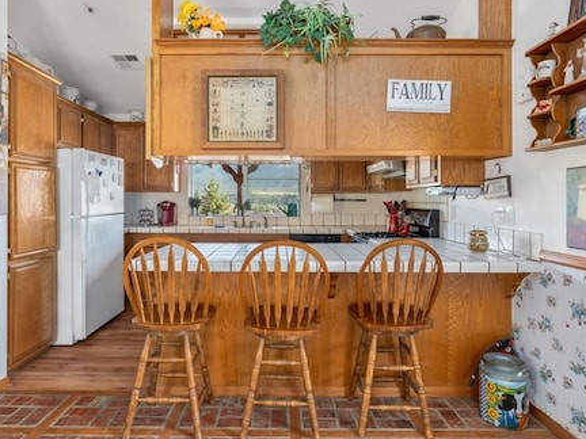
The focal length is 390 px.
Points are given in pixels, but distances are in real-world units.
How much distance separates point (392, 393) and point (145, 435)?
1.43 metres

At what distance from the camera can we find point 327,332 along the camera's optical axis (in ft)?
8.12

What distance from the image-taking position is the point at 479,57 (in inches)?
94.7

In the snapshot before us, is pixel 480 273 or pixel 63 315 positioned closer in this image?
pixel 480 273

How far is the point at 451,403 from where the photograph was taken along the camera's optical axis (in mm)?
2472

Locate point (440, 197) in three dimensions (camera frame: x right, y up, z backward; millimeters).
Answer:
(1266, 203, -3472)

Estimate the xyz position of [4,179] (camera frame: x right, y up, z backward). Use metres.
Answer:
(-1.90, 0.26, -2.48)

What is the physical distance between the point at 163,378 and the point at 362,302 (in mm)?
1280

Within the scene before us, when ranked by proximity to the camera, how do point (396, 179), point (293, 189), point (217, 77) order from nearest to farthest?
point (217, 77)
point (396, 179)
point (293, 189)

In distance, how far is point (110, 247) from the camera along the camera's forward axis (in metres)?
3.83

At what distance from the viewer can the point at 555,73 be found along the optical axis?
194 cm

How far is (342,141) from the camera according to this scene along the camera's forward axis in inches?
94.5

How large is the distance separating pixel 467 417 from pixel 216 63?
98.5 inches

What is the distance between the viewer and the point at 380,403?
245 centimetres

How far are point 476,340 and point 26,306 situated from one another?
124 inches

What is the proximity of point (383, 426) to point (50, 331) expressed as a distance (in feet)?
8.86

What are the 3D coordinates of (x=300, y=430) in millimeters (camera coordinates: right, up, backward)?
(34, -1098, -2137)

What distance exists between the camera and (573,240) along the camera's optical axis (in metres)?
1.97

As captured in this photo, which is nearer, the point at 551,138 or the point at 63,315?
the point at 551,138

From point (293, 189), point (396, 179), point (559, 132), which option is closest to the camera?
point (559, 132)

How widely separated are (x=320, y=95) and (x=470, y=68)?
0.93m

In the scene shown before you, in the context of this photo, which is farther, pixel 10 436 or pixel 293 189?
pixel 293 189

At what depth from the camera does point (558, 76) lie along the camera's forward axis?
76.6 inches
